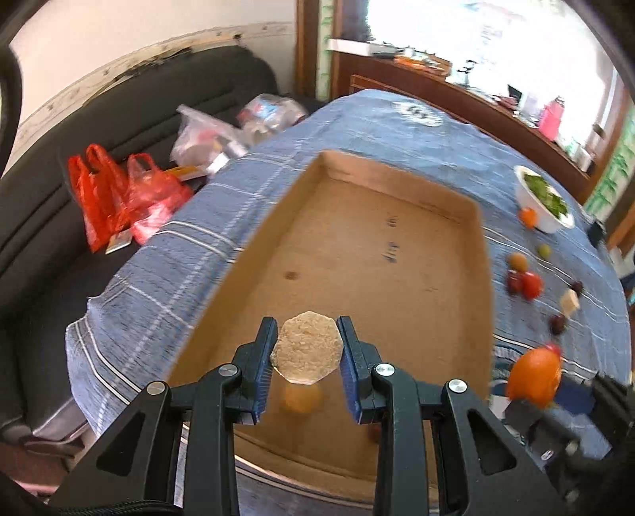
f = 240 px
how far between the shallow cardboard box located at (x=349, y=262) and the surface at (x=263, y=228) 8.3 centimetres
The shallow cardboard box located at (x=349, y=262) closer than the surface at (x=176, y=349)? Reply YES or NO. NO
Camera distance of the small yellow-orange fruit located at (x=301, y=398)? 13.4 centimetres
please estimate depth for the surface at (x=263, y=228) 20.1 centimetres
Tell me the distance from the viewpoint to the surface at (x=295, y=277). 21.1 centimetres
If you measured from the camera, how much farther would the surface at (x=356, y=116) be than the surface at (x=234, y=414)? 35.3 centimetres
